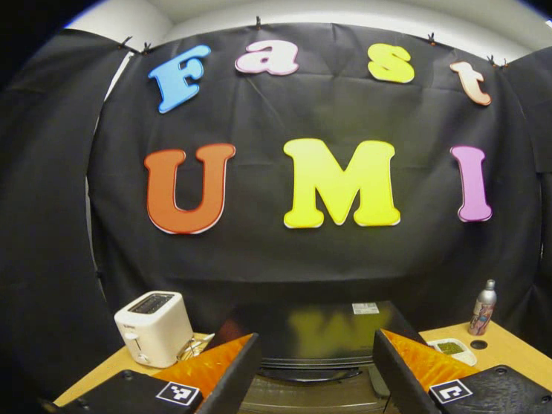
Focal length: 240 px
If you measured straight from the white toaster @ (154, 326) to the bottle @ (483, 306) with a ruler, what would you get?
~755 mm
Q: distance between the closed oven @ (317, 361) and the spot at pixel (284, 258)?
~400 mm
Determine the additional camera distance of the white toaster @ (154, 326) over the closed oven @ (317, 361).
~156 mm
